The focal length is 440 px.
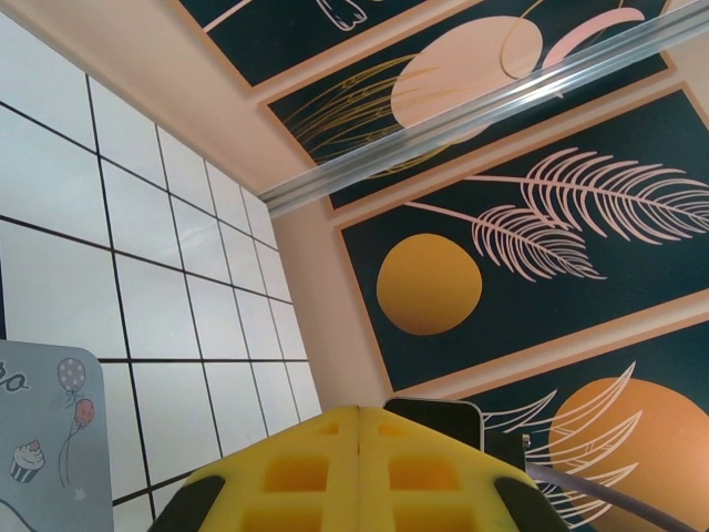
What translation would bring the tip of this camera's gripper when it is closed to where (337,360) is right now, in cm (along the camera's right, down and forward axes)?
(-2.8, 12.8, 67.6)

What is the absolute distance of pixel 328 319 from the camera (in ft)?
2.599

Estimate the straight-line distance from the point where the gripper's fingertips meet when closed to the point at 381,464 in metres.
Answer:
0.026

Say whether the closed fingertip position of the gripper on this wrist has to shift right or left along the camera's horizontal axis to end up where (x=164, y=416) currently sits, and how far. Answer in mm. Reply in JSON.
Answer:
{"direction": "left", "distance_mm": 161}

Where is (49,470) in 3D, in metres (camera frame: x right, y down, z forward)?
(-0.132, 0.088, 0.188)

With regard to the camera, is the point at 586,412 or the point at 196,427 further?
the point at 586,412

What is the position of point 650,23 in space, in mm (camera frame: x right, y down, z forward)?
(482, -395, 702)

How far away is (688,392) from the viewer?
2.020 ft

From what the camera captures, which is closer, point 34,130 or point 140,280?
point 34,130

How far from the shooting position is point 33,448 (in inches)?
7.31

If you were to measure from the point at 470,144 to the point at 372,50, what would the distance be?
0.278 metres

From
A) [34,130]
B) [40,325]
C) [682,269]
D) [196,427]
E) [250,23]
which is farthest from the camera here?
[682,269]

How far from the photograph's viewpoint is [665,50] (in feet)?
2.347

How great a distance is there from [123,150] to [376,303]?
0.466 meters

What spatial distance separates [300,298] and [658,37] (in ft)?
2.404

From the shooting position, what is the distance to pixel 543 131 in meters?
0.749

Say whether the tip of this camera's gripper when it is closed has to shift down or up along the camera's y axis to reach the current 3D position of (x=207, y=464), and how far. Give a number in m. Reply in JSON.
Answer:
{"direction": "down", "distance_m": 0.146}

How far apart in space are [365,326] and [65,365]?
585 millimetres

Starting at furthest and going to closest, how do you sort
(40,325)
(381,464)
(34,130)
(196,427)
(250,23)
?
(250,23)
(196,427)
(34,130)
(40,325)
(381,464)

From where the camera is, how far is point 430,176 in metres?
0.794

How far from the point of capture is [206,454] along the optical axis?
40.3cm

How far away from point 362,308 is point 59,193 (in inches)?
20.36

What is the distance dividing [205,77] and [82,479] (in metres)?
0.482

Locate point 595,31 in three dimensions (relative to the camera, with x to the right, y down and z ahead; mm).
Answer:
(384, -375, 686)

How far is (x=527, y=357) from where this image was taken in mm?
686

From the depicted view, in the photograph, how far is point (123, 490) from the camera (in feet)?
1.008

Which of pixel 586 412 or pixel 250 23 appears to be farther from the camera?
pixel 586 412
